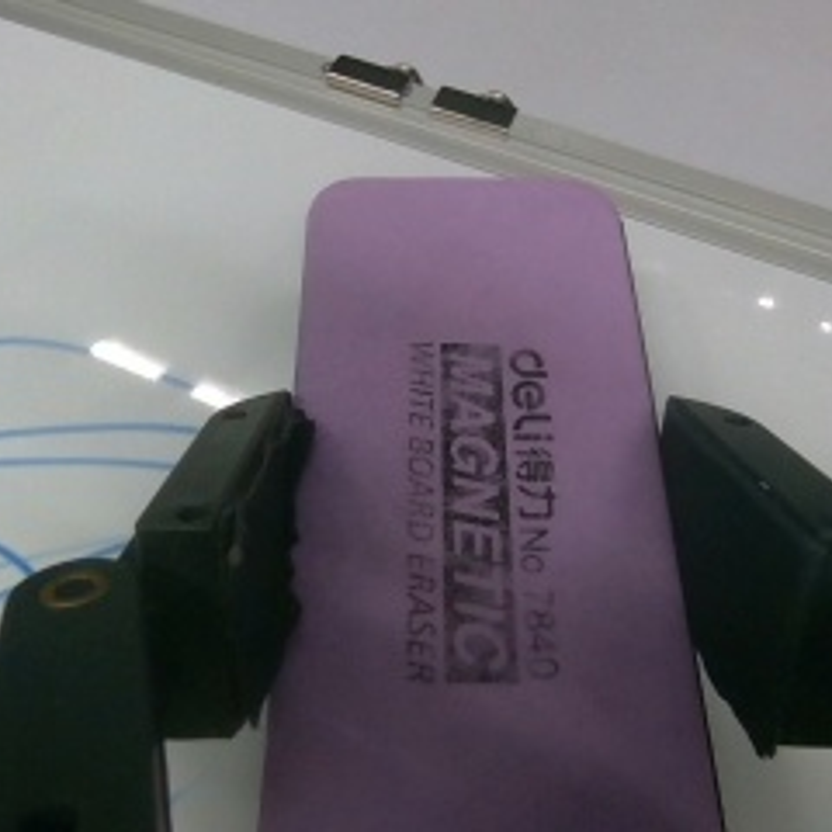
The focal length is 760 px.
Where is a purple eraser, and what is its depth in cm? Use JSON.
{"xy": [487, 705], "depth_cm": 7.6}
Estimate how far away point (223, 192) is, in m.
0.158
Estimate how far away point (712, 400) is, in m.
0.137
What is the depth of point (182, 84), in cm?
17.2
